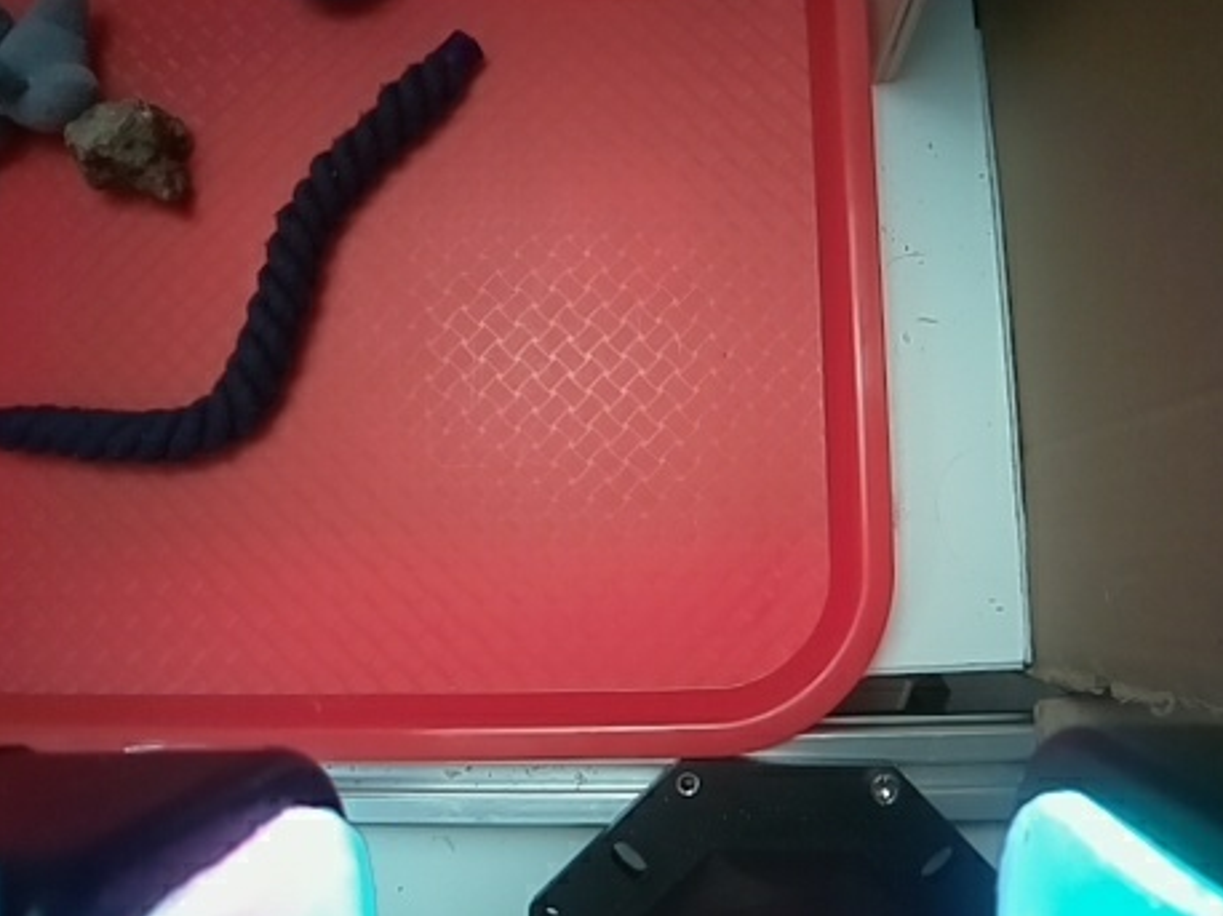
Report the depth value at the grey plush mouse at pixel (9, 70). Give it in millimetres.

about 278 millimetres

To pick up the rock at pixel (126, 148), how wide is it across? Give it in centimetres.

about 3.8 centimetres

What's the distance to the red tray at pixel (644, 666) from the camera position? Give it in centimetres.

about 28.1 centimetres

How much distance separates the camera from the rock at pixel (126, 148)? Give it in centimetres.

about 27.6 centimetres

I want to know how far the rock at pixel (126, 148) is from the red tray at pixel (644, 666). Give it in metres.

about 0.238 metres

